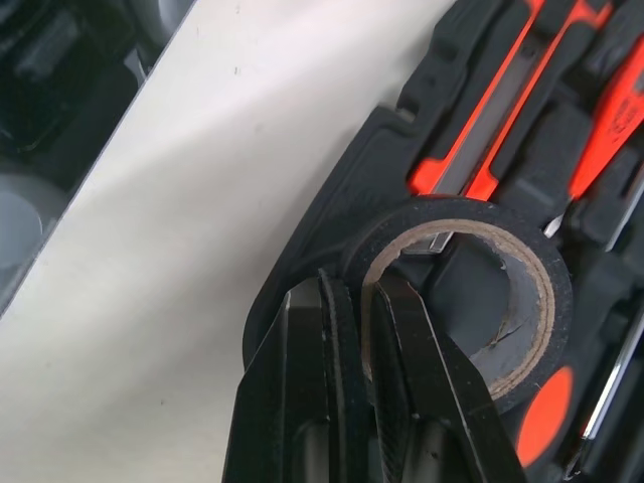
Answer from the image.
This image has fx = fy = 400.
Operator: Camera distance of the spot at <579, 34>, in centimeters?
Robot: 16.1 centimeters.
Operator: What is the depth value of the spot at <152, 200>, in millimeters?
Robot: 152 millimeters.
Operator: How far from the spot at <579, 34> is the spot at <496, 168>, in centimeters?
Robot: 7.4 centimeters.
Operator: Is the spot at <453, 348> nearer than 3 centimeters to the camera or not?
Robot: No.
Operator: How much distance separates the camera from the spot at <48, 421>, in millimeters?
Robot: 135 millimeters.
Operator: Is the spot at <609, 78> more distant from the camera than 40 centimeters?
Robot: No.
